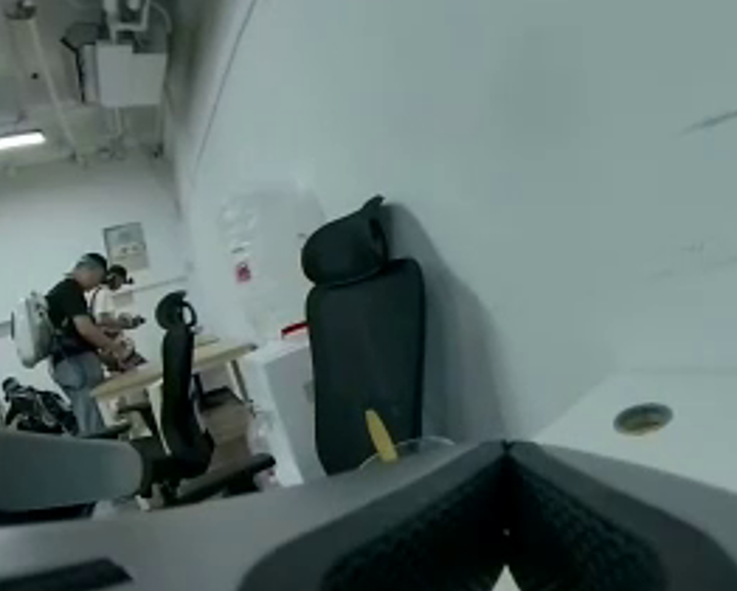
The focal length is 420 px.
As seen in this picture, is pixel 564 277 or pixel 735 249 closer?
pixel 735 249

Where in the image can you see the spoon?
(378,440)

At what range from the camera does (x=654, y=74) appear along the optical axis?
0.369 m

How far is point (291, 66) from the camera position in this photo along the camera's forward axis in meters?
1.312

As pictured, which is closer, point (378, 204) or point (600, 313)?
point (600, 313)

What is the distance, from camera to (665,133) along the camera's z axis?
381mm

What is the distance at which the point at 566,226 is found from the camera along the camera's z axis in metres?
0.552

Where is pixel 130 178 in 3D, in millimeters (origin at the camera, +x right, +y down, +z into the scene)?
(-2857, -1267, 4963)

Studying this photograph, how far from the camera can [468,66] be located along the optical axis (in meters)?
0.633

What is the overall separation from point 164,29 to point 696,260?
354.8 centimetres

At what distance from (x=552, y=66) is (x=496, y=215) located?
0.262m

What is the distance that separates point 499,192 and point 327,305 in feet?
2.020

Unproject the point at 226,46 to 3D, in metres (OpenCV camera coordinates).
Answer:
(-0.778, -1.196, 1.993)

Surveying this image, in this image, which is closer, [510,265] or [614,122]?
[614,122]

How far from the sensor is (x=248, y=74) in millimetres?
1732

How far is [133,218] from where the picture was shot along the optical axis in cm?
500.7

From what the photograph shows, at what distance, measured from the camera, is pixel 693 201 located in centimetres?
37.5

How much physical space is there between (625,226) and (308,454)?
1090 mm
